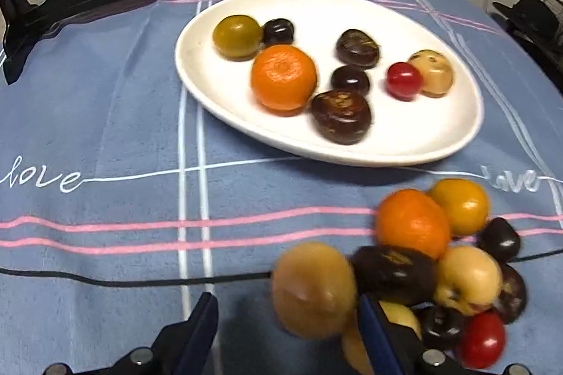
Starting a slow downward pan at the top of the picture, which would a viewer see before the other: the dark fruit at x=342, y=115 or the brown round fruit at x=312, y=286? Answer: the dark fruit
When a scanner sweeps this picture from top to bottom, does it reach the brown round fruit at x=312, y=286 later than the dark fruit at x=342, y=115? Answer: yes
